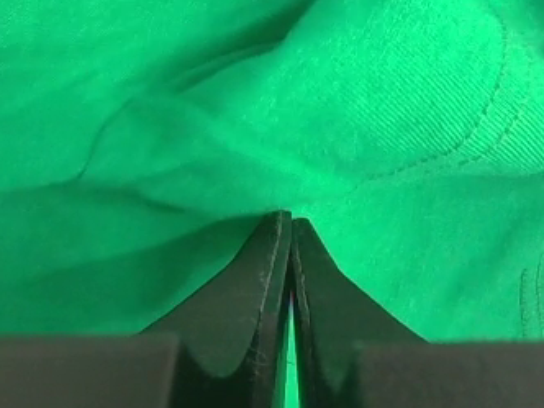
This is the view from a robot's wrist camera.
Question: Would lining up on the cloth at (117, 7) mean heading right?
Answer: No

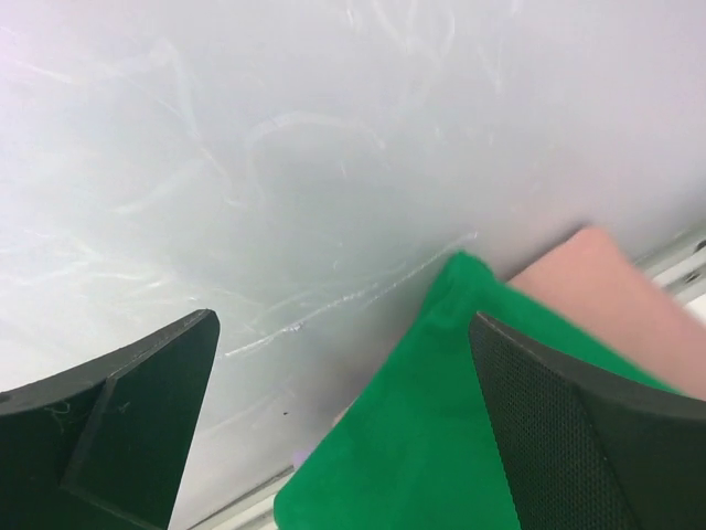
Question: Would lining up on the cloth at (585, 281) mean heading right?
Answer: Yes

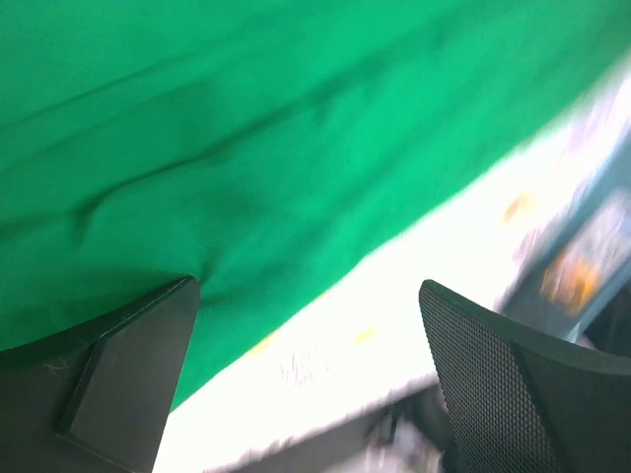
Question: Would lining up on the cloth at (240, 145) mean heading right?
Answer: No

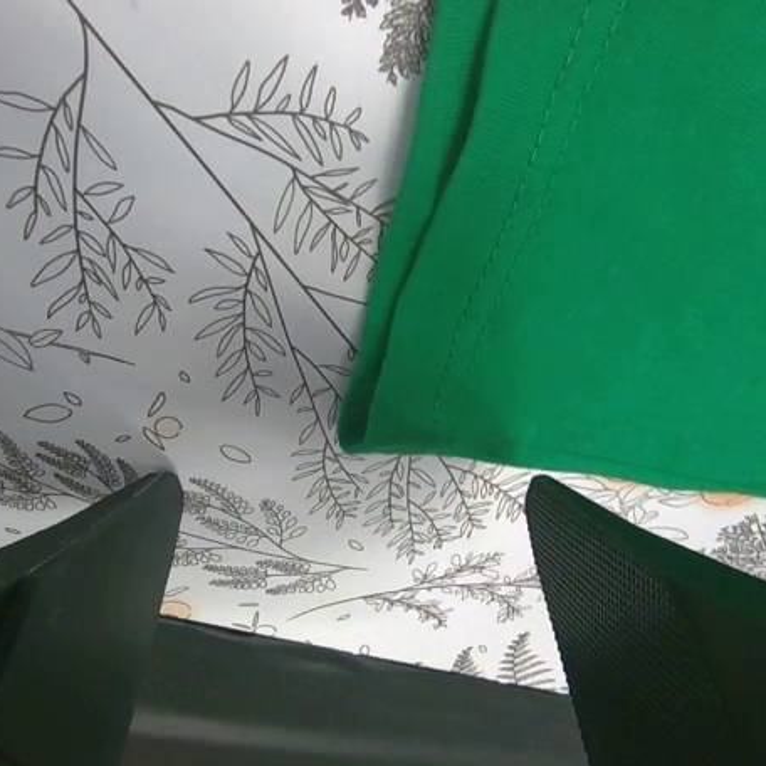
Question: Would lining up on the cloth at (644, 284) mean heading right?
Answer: Yes

